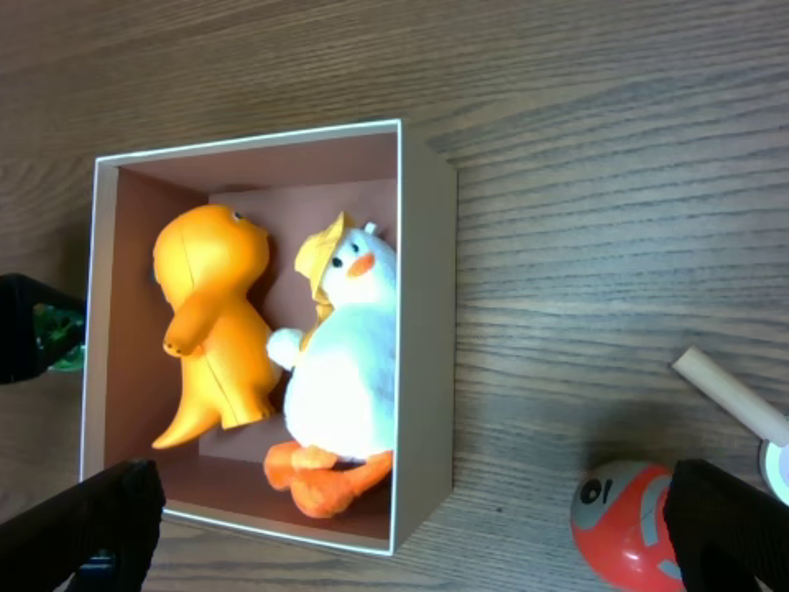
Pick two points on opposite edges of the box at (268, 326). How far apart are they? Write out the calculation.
True span ≈ 19.5 cm
Edge pixels: (264, 534), (273, 134)
Apparent span = sqrt((273 - 264)^2 + (534 - 134)^2) = 400 px
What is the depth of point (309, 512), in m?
0.257
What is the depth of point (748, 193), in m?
0.264
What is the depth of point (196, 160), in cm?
29.6
